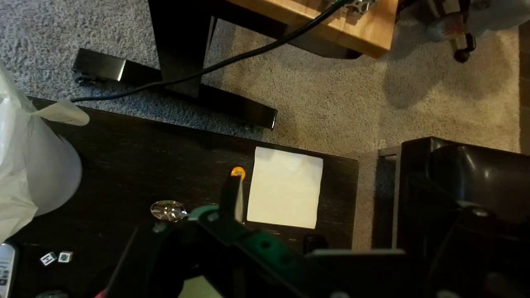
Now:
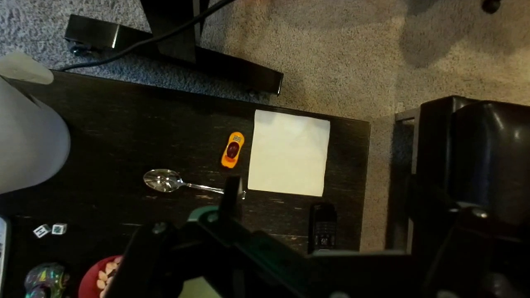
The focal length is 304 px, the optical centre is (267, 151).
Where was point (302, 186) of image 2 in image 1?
[296, 219]
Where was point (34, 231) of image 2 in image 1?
[41, 258]
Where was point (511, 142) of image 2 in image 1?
[482, 181]
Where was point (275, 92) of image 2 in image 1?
[269, 127]
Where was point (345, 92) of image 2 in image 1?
[333, 128]
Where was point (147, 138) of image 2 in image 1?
[155, 170]
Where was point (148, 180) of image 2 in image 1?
[155, 210]
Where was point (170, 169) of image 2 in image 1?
[175, 200]
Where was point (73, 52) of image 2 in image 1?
[77, 82]
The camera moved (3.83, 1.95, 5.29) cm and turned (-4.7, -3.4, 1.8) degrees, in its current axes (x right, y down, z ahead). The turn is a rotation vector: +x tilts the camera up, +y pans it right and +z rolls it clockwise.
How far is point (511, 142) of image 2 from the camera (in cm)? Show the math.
Same point in image 1: (482, 181)
Lens distortion: small
Without the rotation = (482, 181) rotated by (4.7, 3.4, -1.8) degrees = (510, 149)
Parallax in y = 149 − 142 = 7 px, too small to triangulate
Estimated depth ≈ 78.0 cm
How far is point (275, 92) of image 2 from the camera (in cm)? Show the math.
Same point in image 1: (269, 127)
Lens distortion: small
Without the rotation = (269, 127) rotated by (4.7, 3.4, -1.8) degrees = (286, 101)
Parallax in x = 286 − 275 = 11 px
Pixels from centre = 286 − 267 = 19 px
Depth = (focal length × move right − pixels from centre × move ahead) ÷ parallax = (304 × 3.83 − 19 × 5.29) ÷ 11 = (1164.32 − 100.51) ÷ 11 = 1063.81 ÷ 11 = 96.7 cm
